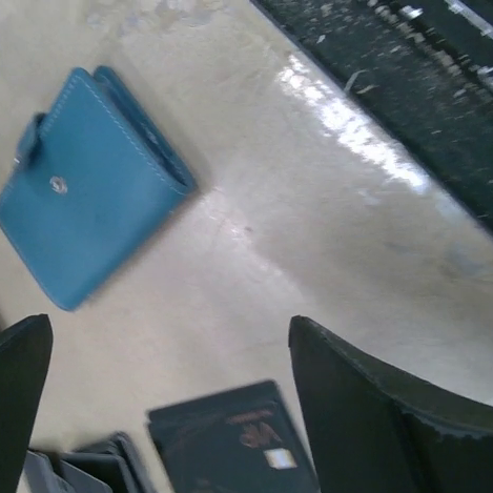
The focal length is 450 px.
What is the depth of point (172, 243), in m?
0.215
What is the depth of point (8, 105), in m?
0.261
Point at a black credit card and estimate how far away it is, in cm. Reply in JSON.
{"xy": [234, 447], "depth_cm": 21.6}
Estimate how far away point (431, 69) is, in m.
0.150
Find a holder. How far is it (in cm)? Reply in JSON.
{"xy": [93, 184], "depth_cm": 20.9}
